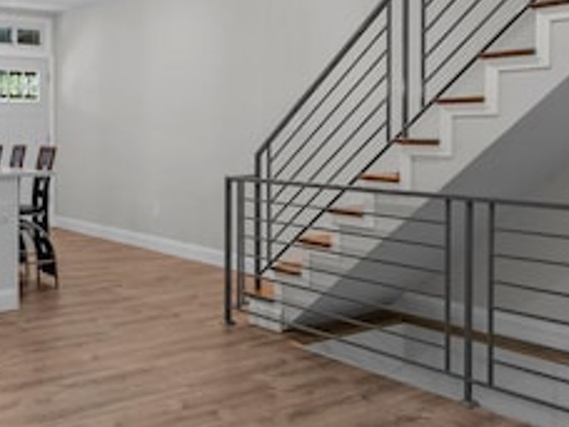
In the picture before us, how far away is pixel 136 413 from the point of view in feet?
11.1

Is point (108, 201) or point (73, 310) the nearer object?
point (73, 310)

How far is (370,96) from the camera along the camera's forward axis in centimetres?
552

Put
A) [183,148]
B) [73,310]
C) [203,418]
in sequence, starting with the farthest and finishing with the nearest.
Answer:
[183,148]
[73,310]
[203,418]

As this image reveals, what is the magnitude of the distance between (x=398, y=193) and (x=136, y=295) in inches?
106

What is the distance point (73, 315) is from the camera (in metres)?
5.07

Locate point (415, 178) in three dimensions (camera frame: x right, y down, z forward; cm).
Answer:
(70, -20, 421)

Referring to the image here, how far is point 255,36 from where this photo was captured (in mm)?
6655

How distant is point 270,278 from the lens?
4802 millimetres

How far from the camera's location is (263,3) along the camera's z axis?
6574 mm

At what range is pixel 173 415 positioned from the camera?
3.36 m

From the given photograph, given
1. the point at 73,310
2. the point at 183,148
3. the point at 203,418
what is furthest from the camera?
the point at 183,148

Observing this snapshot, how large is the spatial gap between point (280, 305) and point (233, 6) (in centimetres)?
326

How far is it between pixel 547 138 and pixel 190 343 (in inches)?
90.4

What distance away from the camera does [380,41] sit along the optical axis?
5.47 metres

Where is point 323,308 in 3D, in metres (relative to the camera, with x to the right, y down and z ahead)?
(0.23, 0.59, 4.99)

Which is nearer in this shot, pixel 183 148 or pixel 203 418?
pixel 203 418

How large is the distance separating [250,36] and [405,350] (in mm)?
2997

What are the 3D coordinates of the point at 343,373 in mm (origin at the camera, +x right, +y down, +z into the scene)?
(285, 793, 3984)

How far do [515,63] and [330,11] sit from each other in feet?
8.61

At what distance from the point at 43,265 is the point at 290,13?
2.90 meters

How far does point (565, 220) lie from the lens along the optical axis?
490 centimetres
